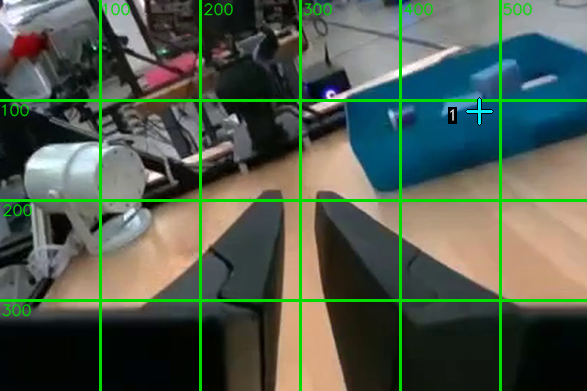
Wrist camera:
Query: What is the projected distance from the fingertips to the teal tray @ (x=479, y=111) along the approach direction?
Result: 0.338 m
